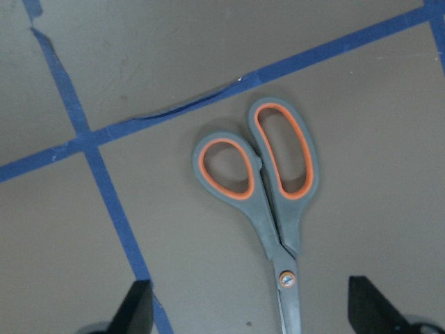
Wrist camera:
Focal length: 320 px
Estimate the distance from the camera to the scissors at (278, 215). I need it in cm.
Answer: 21.0 centimetres
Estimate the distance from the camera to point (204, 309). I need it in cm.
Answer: 22.6 centimetres
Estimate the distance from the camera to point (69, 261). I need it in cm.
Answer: 22.0 centimetres
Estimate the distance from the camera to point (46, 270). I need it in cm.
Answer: 22.0 centimetres
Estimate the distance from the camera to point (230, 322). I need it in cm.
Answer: 22.7 centimetres
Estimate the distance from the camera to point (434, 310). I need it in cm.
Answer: 23.0 centimetres
